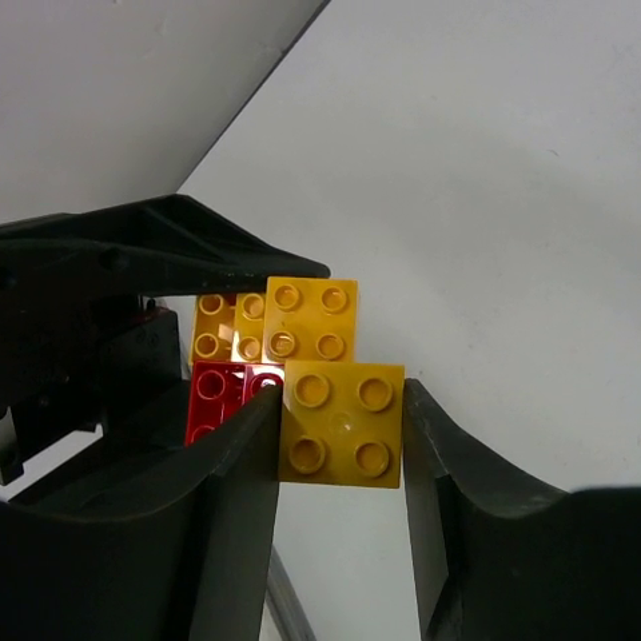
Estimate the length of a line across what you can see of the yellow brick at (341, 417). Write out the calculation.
Real span ≈ 3.1 cm
Edge pixels: (338, 483), (345, 363)
Span in pixels = √((345 − 338)² + (483 − 363)²) = 120 px
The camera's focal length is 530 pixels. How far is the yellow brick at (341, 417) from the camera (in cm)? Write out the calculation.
Distance from the camera = focal length × real span / span in pixels = 530 × 3.1 / 120 = 13.7 cm
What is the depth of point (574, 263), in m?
0.41
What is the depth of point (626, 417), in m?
0.36
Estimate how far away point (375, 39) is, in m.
0.59
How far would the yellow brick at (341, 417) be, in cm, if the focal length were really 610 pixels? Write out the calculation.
Distance from the camera = focal length × real span / span in pixels = 610 × 3.1 / 120 = 15.8 cm
